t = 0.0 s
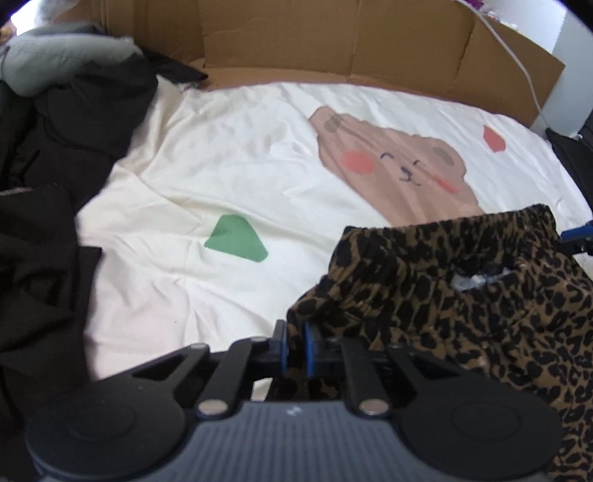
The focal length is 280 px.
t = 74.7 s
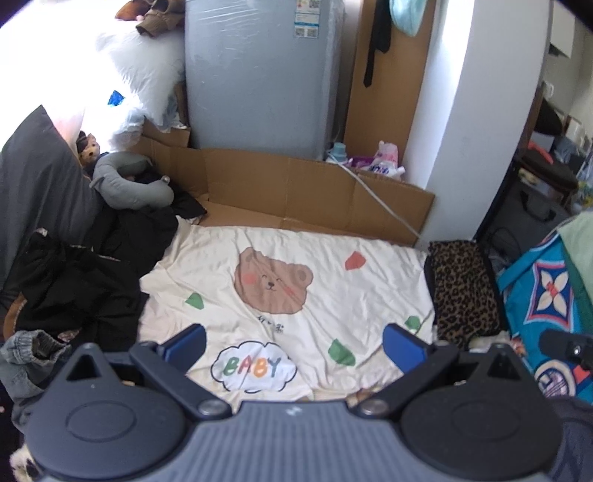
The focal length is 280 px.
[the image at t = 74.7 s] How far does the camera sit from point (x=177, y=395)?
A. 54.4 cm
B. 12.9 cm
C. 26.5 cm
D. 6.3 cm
D. 6.3 cm
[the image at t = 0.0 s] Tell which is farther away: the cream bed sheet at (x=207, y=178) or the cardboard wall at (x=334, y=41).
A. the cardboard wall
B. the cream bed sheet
A. the cardboard wall
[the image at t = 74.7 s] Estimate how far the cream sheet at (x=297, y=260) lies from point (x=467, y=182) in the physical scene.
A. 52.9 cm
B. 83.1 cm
A. 52.9 cm
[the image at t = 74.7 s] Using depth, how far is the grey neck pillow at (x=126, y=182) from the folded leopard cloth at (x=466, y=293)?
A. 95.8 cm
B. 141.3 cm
A. 95.8 cm
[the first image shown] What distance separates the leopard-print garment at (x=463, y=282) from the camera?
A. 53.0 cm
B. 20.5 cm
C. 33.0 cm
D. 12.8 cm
B. 20.5 cm
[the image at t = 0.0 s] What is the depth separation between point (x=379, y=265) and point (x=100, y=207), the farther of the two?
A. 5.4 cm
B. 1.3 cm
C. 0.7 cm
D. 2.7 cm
A. 5.4 cm
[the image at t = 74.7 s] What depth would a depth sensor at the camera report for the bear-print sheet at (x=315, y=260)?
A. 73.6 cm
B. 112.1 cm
A. 73.6 cm
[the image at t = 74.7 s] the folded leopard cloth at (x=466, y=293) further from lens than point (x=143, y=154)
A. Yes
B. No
B. No
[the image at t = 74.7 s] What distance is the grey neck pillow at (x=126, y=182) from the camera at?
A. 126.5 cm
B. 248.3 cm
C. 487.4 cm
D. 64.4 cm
D. 64.4 cm
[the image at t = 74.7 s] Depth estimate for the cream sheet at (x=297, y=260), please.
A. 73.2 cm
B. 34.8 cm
A. 73.2 cm
